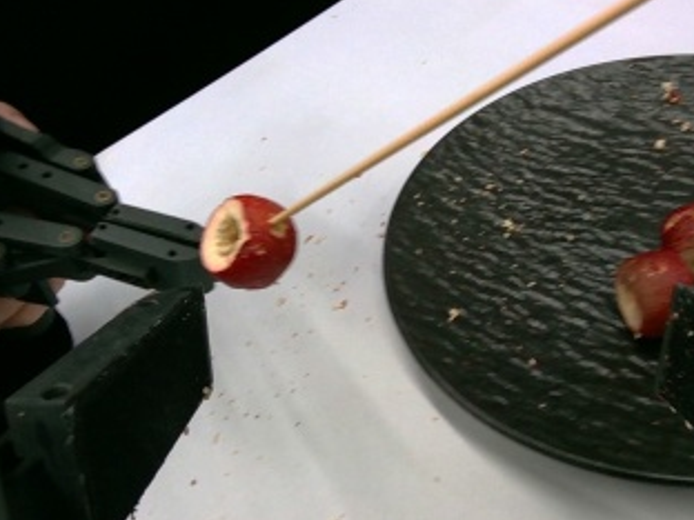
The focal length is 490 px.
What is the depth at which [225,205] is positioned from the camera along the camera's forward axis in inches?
6.36

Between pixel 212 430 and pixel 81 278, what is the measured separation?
3.56 inches

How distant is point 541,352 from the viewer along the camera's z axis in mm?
172

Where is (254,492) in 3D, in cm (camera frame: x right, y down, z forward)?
(-3.7, 9.4, 19.9)

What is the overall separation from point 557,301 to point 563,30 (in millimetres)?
224

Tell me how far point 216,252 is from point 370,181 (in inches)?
6.07

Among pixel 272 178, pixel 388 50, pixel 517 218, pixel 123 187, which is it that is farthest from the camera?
pixel 123 187

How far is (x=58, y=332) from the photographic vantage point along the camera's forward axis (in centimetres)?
27.3

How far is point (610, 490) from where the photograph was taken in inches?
5.84

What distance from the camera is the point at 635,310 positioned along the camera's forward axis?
0.154 metres

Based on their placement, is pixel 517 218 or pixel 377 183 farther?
pixel 377 183

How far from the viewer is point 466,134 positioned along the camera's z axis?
253 mm

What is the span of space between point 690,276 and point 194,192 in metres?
0.319

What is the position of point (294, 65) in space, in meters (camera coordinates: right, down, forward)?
(-0.046, -0.176, 0.441)

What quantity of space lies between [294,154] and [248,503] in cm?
22.9

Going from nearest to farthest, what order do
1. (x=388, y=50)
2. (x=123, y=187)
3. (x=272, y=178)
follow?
1. (x=272, y=178)
2. (x=388, y=50)
3. (x=123, y=187)

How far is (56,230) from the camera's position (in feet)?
0.576

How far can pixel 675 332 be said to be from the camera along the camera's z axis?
83 millimetres

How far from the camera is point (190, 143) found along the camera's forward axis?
423 millimetres

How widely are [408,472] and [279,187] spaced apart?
208 mm

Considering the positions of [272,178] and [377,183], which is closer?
[377,183]

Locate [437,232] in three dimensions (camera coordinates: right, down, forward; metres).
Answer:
(0.043, -0.013, 0.225)

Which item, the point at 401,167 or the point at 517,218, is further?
the point at 401,167
